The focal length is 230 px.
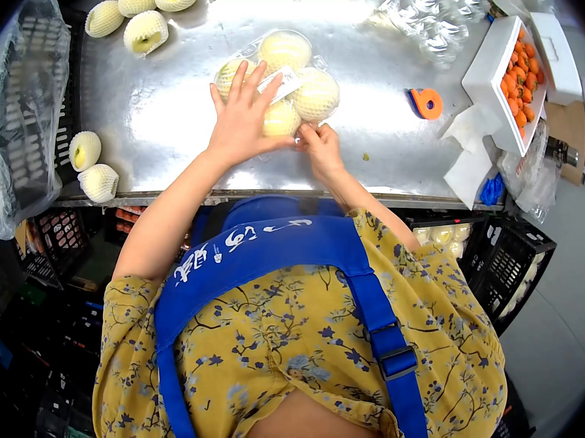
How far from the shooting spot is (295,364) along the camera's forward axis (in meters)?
0.152

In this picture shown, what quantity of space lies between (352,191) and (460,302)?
0.237m

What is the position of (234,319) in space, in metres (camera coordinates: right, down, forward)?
(-0.049, 0.085, 0.173)

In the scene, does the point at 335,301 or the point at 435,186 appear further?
the point at 435,186

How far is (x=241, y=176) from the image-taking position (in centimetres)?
95.6

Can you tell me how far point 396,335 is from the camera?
0.138 metres

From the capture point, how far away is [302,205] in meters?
0.354

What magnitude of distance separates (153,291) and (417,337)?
280mm

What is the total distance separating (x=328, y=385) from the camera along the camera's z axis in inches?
5.42

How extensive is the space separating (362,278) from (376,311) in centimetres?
3.3

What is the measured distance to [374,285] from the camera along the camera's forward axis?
0.575 feet

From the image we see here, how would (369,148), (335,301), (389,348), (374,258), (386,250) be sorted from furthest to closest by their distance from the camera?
(369,148), (386,250), (374,258), (335,301), (389,348)

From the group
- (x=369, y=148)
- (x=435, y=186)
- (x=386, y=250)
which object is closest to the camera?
(x=386, y=250)

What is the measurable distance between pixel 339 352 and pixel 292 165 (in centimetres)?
37.1

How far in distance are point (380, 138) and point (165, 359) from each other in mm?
514

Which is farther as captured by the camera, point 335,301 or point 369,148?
point 369,148

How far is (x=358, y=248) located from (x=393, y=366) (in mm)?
117

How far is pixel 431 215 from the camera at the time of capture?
0.617 m

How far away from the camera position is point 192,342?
0.152 meters

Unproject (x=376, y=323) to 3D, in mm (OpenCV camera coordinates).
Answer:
(64, 80, 150)

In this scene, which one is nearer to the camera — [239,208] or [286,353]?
[286,353]

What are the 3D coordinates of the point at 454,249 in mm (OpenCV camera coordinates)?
(612, 116, 687)

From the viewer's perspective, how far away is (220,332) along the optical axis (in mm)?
161
